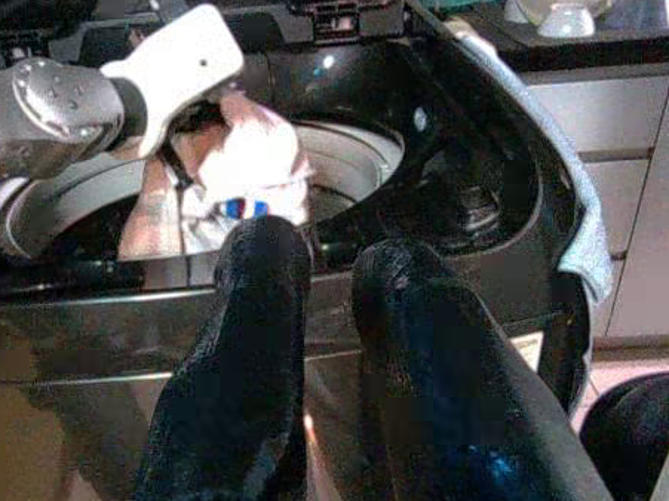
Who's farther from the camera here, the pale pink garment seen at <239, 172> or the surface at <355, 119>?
the surface at <355, 119>
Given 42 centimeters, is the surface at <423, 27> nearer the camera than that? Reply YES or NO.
NO
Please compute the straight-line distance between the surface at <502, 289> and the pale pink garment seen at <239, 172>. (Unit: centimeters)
20.6 centimeters
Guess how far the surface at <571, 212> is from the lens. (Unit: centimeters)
37.2 centimeters
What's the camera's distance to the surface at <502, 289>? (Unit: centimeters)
35.7 centimeters
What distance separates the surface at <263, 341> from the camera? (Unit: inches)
2.7 inches
